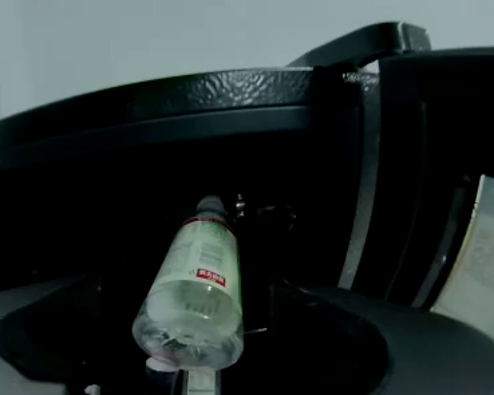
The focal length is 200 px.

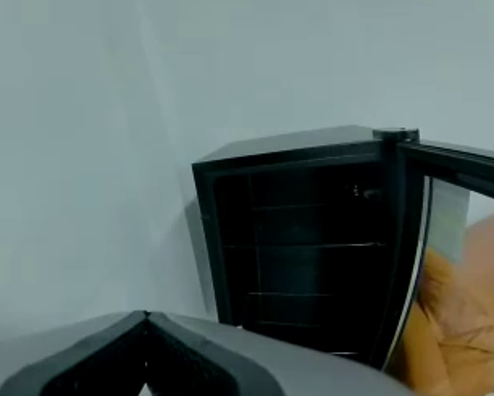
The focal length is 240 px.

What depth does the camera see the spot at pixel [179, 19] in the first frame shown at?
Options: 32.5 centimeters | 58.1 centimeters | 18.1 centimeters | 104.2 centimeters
32.5 centimeters
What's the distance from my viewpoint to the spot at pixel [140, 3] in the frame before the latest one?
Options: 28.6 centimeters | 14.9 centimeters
28.6 centimeters
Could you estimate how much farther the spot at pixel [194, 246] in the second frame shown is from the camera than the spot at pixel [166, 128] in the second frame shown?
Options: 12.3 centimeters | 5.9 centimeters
12.3 centimeters
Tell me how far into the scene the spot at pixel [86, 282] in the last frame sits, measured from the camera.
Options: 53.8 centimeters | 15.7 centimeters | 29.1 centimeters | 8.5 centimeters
53.8 centimeters
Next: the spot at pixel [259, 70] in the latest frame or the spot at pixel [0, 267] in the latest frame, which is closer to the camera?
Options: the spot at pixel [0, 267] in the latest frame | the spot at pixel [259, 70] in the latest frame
the spot at pixel [0, 267] in the latest frame
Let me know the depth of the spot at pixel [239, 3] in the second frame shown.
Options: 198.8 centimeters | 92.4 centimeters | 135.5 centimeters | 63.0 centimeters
63.0 centimeters
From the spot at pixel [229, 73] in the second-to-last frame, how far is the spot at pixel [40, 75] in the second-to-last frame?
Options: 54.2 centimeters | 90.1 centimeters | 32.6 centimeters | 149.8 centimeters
54.2 centimeters
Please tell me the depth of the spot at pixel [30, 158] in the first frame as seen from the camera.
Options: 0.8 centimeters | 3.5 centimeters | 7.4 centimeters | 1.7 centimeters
7.4 centimeters
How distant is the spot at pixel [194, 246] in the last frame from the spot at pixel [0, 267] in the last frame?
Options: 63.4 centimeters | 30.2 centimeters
63.4 centimeters
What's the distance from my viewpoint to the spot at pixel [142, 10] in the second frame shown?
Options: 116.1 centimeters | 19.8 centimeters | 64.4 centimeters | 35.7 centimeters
64.4 centimeters
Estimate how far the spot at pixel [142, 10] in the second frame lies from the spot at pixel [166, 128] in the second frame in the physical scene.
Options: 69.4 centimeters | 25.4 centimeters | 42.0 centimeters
42.0 centimeters
